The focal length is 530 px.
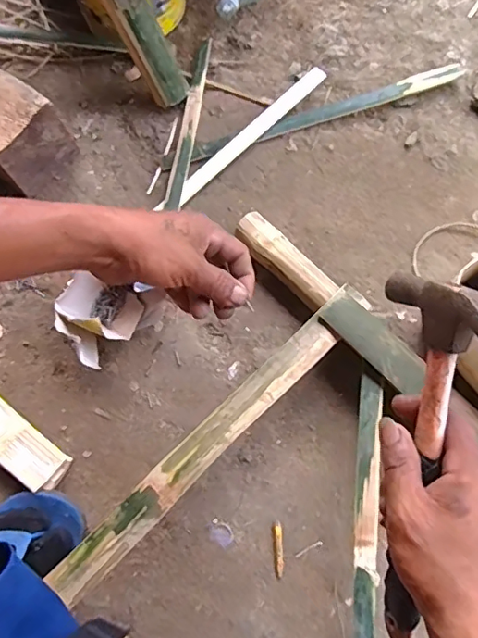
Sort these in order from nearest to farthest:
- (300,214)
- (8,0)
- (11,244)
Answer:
(11,244) < (300,214) < (8,0)

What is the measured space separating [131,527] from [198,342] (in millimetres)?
224

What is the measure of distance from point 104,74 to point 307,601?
792 millimetres

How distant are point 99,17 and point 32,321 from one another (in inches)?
18.80

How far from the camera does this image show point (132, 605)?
592 millimetres

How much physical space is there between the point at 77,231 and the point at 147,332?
337 millimetres

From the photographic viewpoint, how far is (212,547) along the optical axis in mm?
595

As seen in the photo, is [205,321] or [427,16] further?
[427,16]

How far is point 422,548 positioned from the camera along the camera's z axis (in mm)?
304

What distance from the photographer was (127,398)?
0.654m

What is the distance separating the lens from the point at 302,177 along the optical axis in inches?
28.46

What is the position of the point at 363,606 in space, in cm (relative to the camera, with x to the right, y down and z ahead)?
(12.2, 27.9, 51.7)

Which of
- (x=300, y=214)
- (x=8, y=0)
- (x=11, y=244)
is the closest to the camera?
(x=11, y=244)

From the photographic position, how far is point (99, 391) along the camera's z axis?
0.665m

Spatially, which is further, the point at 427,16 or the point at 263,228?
the point at 427,16

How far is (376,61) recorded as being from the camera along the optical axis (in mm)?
772

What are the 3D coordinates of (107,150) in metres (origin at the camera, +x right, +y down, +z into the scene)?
(-0.193, -0.248, 0.780)

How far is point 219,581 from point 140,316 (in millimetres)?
313

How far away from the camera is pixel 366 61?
0.774m

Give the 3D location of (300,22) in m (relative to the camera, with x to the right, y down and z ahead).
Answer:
(0.099, -0.473, 0.826)

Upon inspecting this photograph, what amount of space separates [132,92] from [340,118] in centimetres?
32.8

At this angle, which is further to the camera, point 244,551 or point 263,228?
point 263,228

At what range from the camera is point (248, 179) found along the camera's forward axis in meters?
0.729
